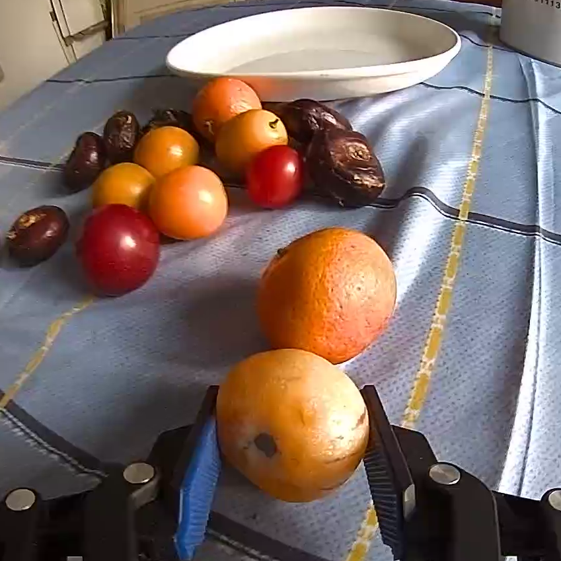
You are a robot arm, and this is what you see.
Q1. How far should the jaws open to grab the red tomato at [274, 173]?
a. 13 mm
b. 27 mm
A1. b

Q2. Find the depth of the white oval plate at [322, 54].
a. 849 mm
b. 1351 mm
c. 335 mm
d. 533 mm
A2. c

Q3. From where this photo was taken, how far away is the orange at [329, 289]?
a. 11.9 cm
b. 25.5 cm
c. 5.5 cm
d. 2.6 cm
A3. a

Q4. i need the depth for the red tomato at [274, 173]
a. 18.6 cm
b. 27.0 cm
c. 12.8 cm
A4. a

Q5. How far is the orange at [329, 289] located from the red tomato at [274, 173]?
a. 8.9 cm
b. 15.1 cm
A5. a

